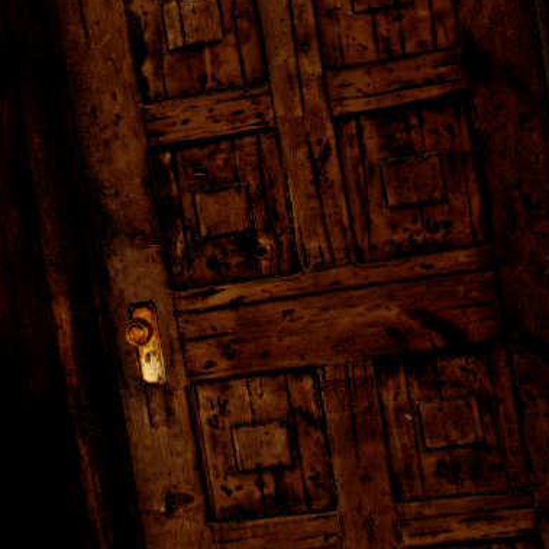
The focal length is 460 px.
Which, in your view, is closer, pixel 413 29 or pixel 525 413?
pixel 413 29

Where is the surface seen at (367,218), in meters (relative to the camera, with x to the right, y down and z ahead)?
(0.19, -0.12, 0.92)

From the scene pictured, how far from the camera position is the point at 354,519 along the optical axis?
1035 mm

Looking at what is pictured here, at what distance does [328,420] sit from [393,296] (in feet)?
0.95

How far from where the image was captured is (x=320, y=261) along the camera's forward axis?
95 centimetres

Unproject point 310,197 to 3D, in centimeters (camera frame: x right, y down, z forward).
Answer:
(7, -16, 92)

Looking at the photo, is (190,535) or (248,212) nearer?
(248,212)

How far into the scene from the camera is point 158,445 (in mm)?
1041

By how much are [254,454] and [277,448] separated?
0.05 m

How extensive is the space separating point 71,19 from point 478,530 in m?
1.33

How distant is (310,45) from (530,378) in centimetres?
79

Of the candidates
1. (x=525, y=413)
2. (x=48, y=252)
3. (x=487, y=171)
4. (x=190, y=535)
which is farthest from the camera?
(x=190, y=535)

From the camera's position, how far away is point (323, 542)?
105cm

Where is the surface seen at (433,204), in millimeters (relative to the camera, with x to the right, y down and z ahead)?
(317, -142, 909)

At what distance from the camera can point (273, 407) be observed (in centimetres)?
101

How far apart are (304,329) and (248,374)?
151 mm

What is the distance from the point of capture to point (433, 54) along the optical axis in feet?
2.81

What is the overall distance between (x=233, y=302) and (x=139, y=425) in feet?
1.09

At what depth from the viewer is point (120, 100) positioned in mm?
919

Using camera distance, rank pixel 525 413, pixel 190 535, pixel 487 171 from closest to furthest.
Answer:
pixel 487 171 < pixel 525 413 < pixel 190 535

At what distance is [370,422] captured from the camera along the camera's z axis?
100 centimetres

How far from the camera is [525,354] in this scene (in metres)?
0.95
